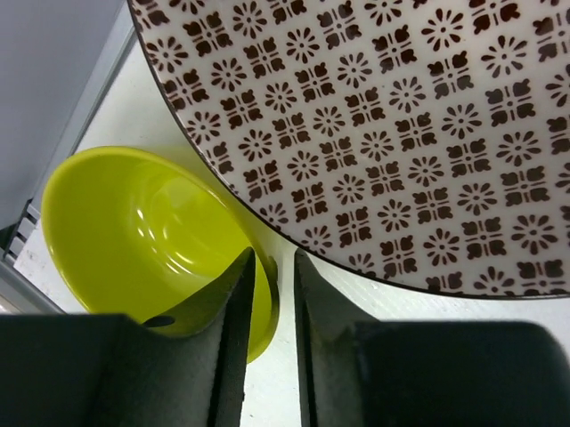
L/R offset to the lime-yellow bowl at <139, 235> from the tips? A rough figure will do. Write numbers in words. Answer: Left: three inches
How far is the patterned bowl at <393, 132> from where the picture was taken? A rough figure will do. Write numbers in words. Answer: Four inches
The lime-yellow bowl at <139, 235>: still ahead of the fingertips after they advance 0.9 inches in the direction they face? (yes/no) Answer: Yes
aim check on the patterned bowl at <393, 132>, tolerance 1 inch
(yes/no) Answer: No
